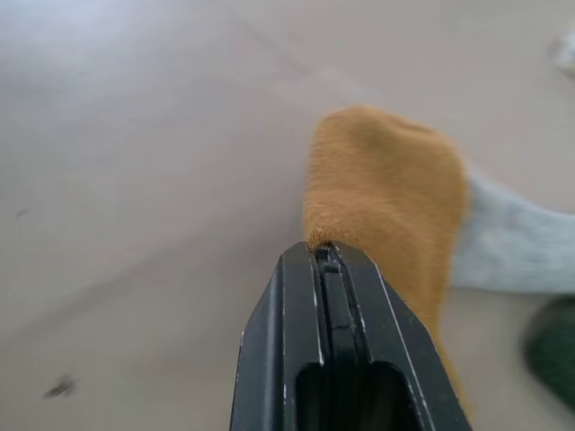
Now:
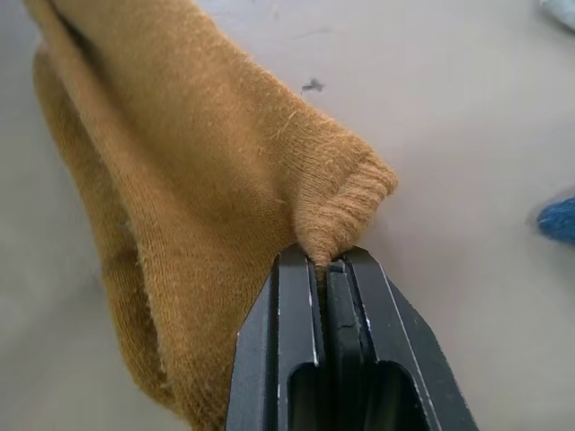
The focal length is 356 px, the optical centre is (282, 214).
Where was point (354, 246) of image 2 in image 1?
on the gripper
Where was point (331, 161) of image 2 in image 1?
moved
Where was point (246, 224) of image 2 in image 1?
out of view
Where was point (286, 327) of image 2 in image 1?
moved
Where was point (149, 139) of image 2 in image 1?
out of view
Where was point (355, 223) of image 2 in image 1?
moved
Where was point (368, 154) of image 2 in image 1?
moved
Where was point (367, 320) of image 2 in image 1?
on the gripper
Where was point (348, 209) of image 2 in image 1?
moved
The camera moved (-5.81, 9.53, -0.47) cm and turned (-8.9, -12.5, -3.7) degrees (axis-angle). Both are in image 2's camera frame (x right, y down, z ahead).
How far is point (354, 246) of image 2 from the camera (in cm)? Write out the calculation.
In image 1: it moves with the camera, so can't triangulate
Estimated depth ≈ 9.0 cm
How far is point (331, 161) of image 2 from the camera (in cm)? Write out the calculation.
In image 1: it moved, so can't triangulate
Estimated depth ≈ 10.0 cm
